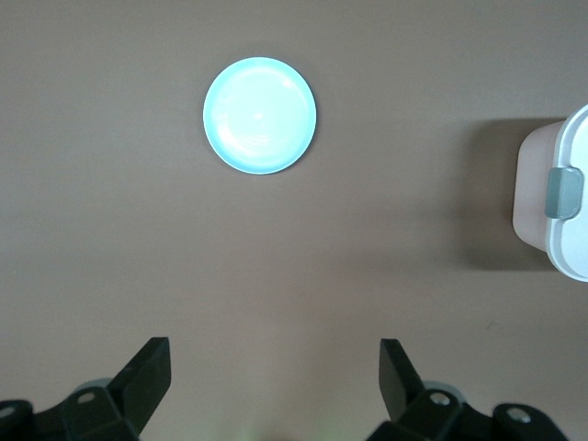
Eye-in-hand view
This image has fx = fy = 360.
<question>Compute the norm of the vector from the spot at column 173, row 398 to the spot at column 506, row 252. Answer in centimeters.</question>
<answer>~67.5 centimeters</answer>
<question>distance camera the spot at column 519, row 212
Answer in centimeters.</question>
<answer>~57.1 centimeters</answer>
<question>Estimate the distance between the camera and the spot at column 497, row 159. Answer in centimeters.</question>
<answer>~59.3 centimeters</answer>
